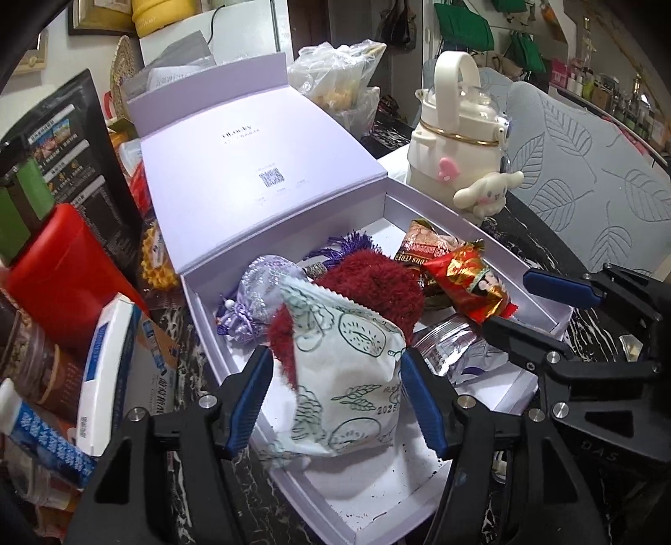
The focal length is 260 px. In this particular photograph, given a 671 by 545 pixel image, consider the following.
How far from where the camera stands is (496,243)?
0.18 metres

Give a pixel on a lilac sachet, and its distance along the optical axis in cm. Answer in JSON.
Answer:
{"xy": [260, 289], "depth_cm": 18.7}

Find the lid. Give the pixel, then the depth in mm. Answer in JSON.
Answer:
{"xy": [252, 168], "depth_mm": 219}

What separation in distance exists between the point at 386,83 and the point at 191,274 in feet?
8.70

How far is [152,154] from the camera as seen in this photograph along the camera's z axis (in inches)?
8.22

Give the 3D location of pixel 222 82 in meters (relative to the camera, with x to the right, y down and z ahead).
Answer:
(-0.145, -0.262, 0.234)

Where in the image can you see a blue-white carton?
(109, 369)

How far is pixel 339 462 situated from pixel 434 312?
0.455 ft

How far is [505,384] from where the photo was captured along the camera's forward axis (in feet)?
0.52

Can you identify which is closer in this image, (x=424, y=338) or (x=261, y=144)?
(x=424, y=338)

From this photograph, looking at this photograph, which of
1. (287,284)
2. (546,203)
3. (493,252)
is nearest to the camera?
(287,284)

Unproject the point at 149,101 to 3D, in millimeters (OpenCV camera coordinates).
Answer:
(-226, -222, 191)

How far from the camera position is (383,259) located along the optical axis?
16.9cm

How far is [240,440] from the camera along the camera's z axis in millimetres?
68

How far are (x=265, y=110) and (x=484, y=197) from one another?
10.33 inches

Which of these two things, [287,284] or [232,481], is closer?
[287,284]

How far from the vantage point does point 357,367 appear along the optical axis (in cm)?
9.9

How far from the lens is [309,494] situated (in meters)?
0.11

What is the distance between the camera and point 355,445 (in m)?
0.10

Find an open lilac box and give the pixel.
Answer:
(520, 268)

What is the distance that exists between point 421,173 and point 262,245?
160mm
